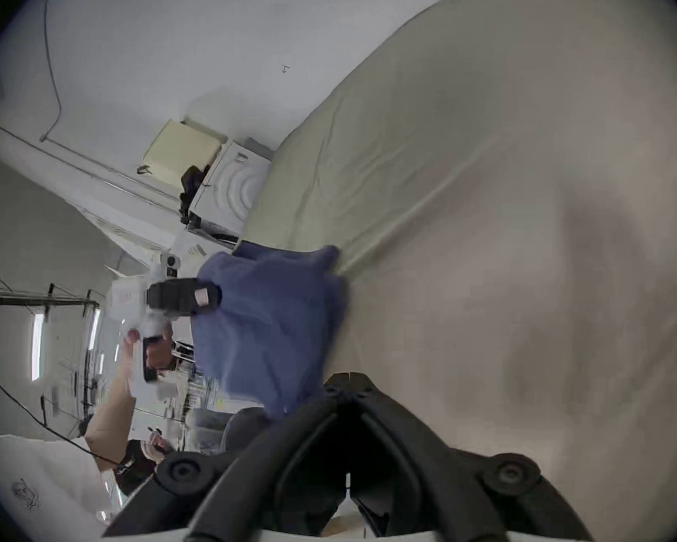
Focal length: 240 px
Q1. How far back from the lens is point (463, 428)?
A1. Approximately 10.0 cm.

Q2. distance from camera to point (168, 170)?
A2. Around 117.3 cm.

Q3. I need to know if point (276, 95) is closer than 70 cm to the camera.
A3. no

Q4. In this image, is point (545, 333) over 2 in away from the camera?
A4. yes

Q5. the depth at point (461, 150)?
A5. Its depth is about 16.3 cm.

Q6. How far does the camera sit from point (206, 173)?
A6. Approximately 121.1 cm.

